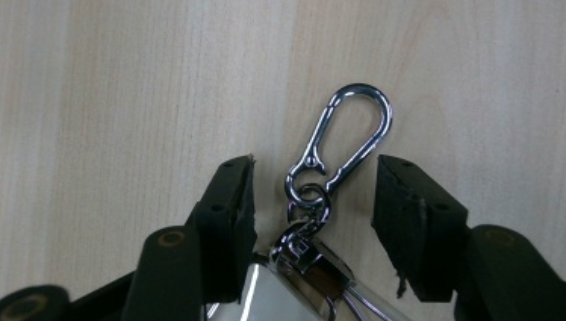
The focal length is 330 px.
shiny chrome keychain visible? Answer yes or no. Yes
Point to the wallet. Not visible
